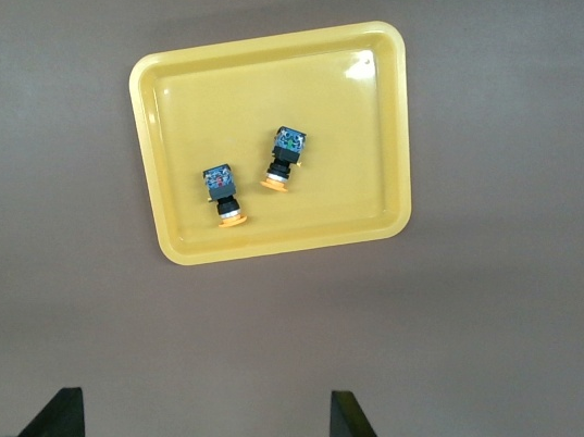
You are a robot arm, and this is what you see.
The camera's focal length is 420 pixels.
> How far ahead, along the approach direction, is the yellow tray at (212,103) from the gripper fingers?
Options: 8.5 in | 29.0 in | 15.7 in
15.7 in
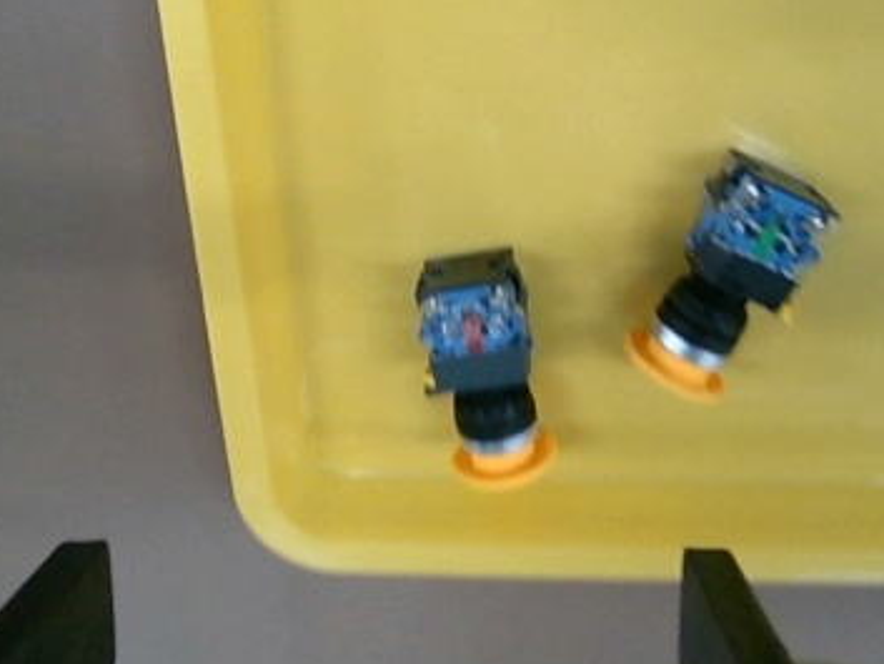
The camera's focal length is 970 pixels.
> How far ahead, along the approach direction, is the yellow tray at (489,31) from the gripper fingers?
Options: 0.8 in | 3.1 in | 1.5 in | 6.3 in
6.3 in
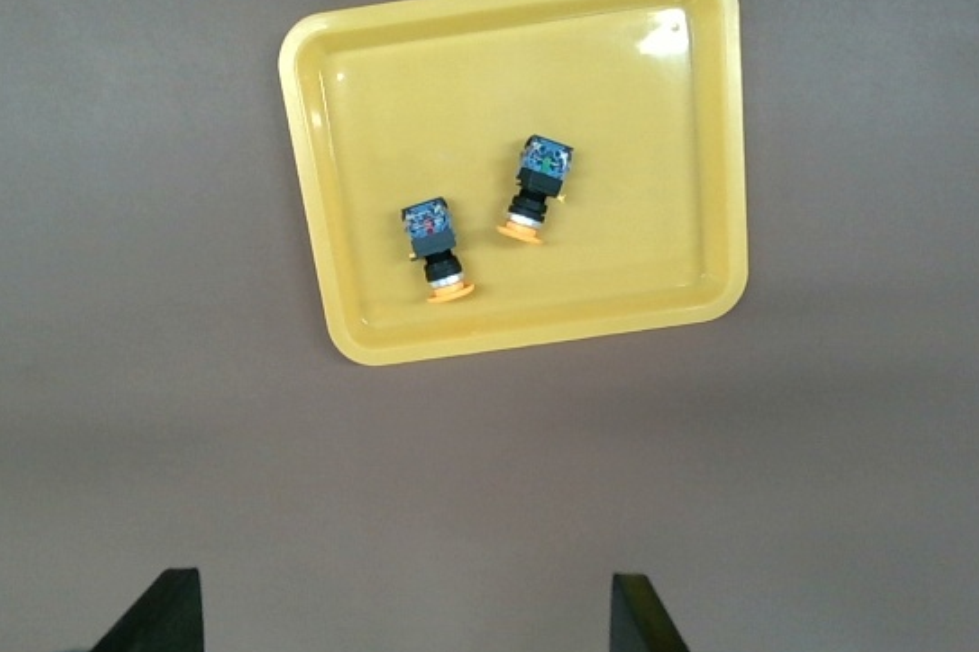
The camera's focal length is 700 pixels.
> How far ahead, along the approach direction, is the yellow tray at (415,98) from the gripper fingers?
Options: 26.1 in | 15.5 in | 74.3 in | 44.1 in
15.5 in
